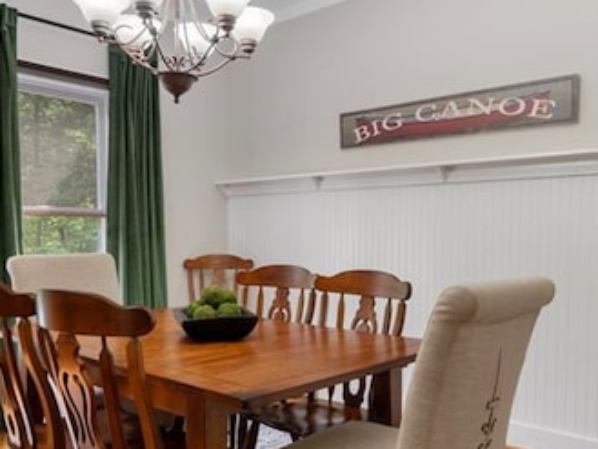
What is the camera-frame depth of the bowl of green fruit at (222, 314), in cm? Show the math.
Opposite edges: (177, 315), (256, 315)
Actual size across the line of sight ≈ 28.2 cm
Size in the image = 256 − 177 = 79 px
Focal length ≈ 570 px
Depth = focal length × actual size ÷ size in the image = 570 × 28.2 ÷ 79 = 203.5 cm
